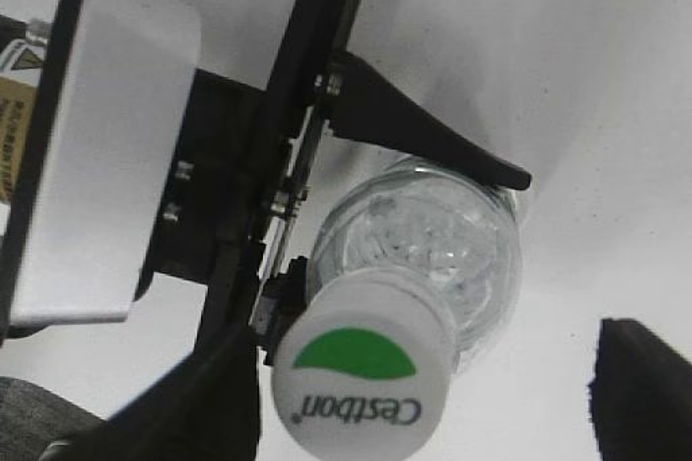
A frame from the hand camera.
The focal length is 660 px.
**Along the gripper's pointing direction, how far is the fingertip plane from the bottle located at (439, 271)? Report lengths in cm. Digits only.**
5.1

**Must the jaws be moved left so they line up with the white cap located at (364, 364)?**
Yes

